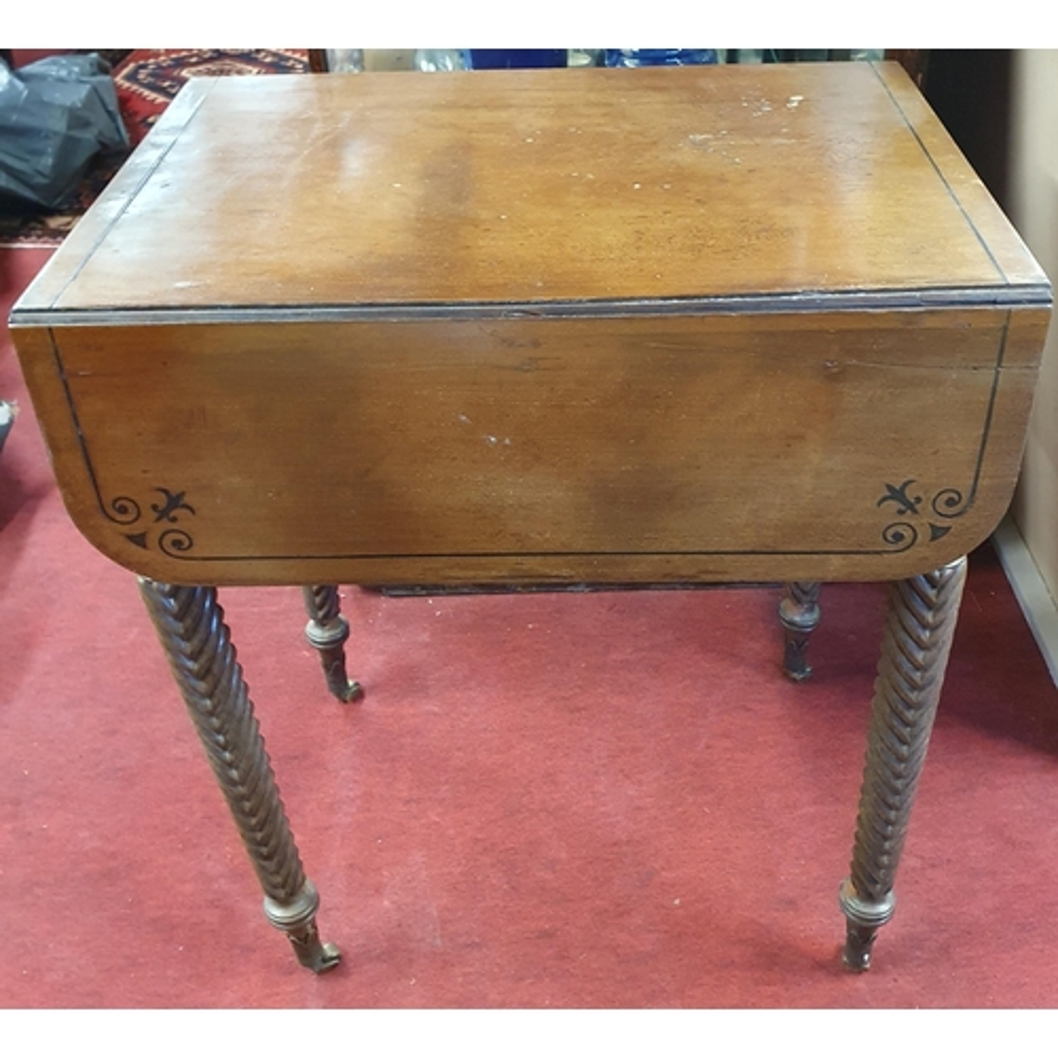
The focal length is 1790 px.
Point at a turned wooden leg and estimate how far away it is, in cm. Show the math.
Location: (896, 745)
Opposite edges: (853, 965), (942, 568)
Apparent size = √((942 − 853)² + (965 − 568)²) = 407 px
Physical size ≈ 38.6 cm
Distance from the camera = focal length × physical size ÷ apparent size = 1790 × 38.6 ÷ 407 = 169.8 cm
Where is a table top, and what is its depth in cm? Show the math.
Location: (542, 199)
Opposite edges: (60, 250), (982, 191)
Apparent size = √((982 − 60)² + (250 − 191)²) = 924 px
Physical size ≈ 82.3 cm
Distance from the camera = focal length × physical size ÷ apparent size = 1790 × 82.3 ÷ 924 = 159.4 cm
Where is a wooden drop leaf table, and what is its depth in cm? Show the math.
Location: (544, 369)
Opposite edges: (28, 377), (1035, 369)
Apparent size = √((1035 − 28)² + (377 − 369)²) = 1007 px
Physical size ≈ 85.7 cm
Distance from the camera = focal length × physical size ÷ apparent size = 1790 × 85.7 ÷ 1007 = 152.3 cm
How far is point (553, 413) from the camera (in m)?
1.48
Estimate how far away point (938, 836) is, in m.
2.09
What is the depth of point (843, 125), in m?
1.70
